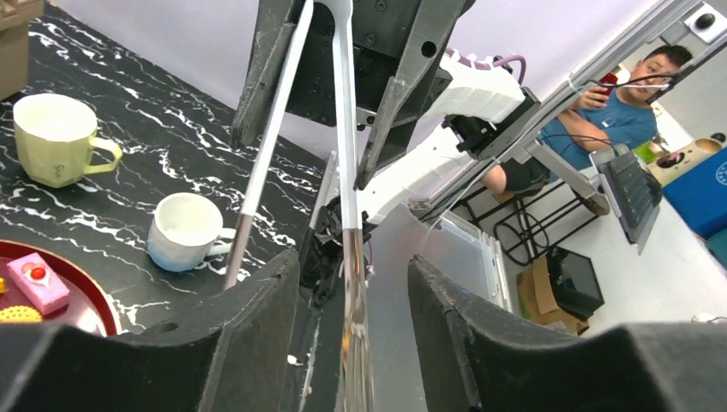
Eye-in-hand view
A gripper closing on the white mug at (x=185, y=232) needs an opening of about 11.1cm.
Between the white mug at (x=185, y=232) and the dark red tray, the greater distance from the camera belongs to the white mug.
